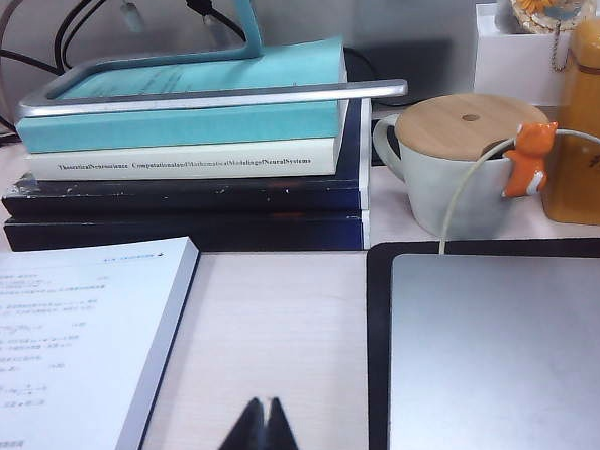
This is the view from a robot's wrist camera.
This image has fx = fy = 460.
How far back from the lens is the point at 524,99? In millimetres, please. Roughly is fine. Leave out the unit.
=> 363
how far the point at 518,336 from the lidded mug at 435,186
In millimetres, please. Roughly is fine. Leave out the unit. Don't guess: give "None" if it isn't shown.
=> 119
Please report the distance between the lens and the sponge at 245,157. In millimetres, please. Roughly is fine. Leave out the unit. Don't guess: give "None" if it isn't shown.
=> None
Point to a silver laptop. Don't guess: give "None" if it isn't shown.
=> 508,358
